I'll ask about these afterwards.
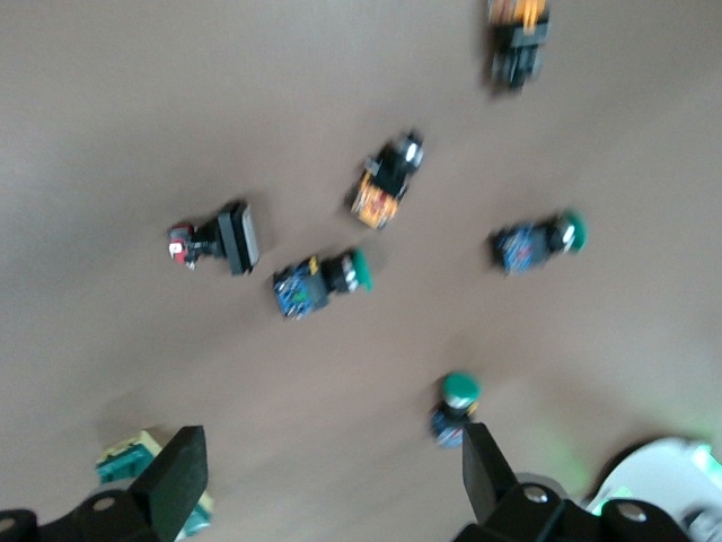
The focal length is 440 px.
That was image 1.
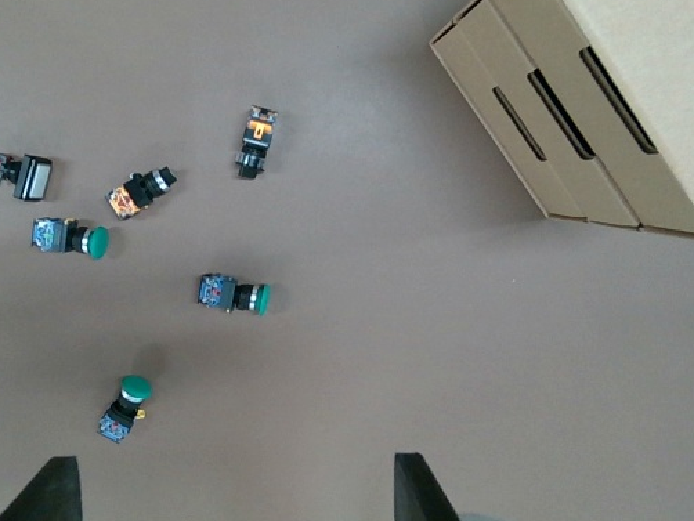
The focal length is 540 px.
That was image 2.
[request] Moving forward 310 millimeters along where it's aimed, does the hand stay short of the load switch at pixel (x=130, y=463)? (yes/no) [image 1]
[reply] No.
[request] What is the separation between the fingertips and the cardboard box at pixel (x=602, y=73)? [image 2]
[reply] Distance is 358 millimeters.
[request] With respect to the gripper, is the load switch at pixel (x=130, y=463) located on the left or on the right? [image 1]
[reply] My answer: left.
